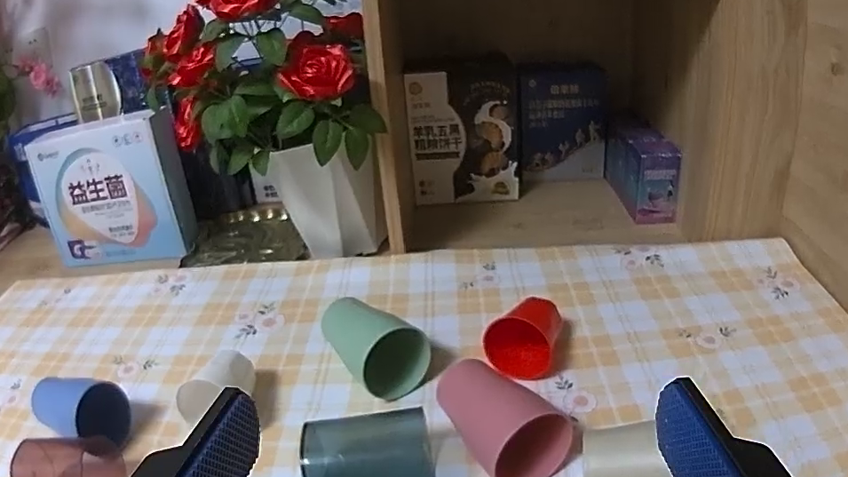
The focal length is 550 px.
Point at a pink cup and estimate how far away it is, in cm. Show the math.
Pixel: (538, 440)
Opposite edges: (439, 381), (558, 470)
Span in pixels = sqrt((558 - 439)^2 + (470 - 381)^2) = 149 px
Physical span: about 11.9 cm
Depth = focal length * physical span / span in pixels = 550 * 11.9 / 149 = 43.9 cm
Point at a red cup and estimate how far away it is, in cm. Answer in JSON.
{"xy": [518, 344], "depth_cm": 51.8}
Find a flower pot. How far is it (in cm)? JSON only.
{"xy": [330, 203], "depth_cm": 69.0}
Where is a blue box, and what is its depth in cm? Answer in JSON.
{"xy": [562, 99], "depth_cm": 89.1}
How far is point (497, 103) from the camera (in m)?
0.825
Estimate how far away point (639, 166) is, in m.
0.768
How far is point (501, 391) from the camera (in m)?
0.398
